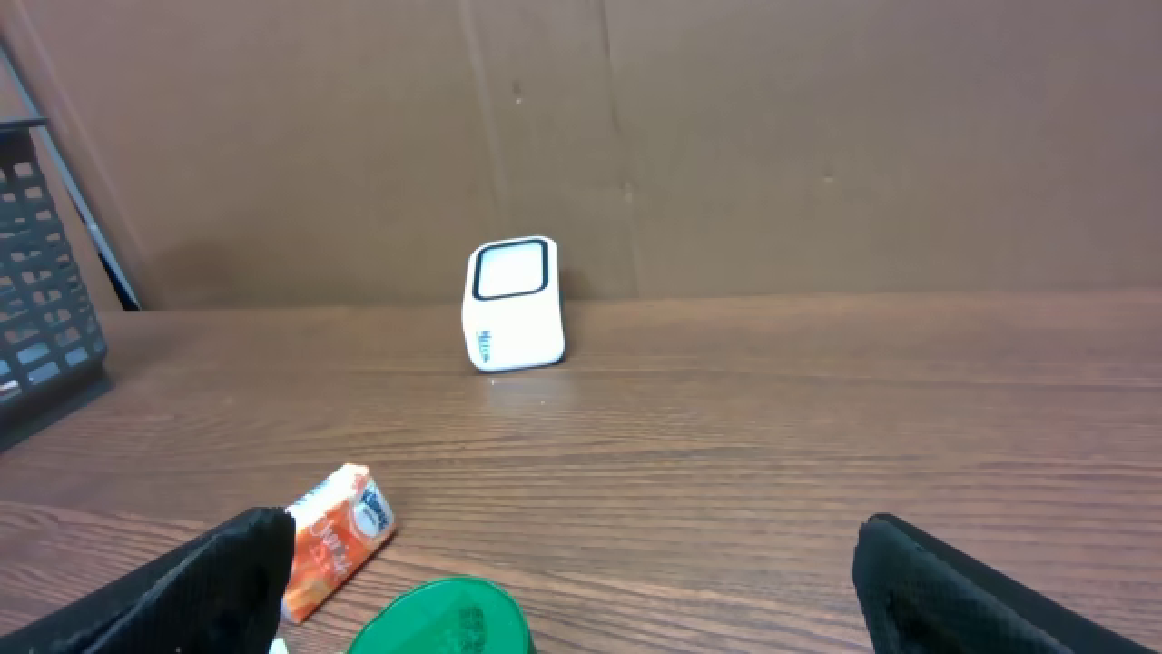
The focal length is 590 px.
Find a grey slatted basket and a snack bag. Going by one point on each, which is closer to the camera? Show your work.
Grey slatted basket: pixel (49, 342), depth ~ 57.6 cm
Snack bag: pixel (345, 520), depth ~ 33.6 cm
Depths: 33.6 < 57.6
Closer to the camera: snack bag
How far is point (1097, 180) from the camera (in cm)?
47.7
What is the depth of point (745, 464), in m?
0.381
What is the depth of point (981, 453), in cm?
35.6
